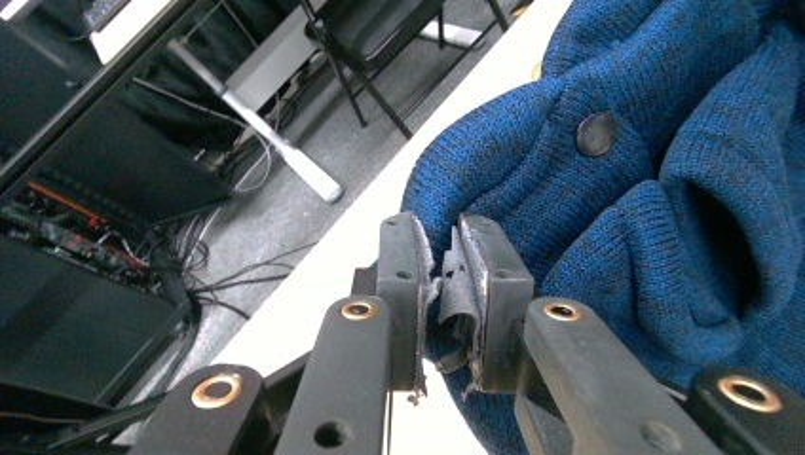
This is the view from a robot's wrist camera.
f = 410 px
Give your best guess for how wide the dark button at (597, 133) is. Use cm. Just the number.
1.1
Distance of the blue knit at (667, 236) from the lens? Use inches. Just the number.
4.2
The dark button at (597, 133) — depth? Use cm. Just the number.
11.2
